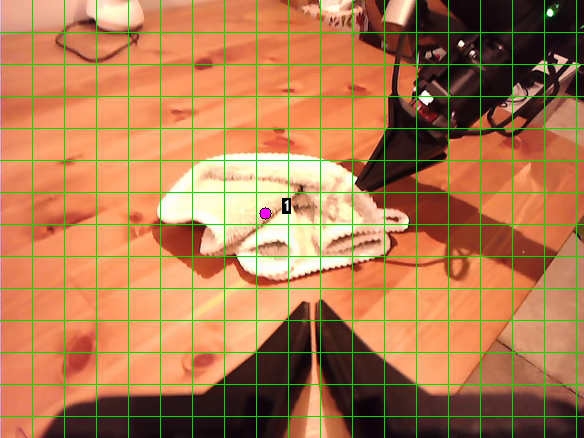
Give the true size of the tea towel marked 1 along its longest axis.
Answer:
Around 233 millimetres
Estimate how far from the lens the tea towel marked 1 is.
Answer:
Around 371 millimetres
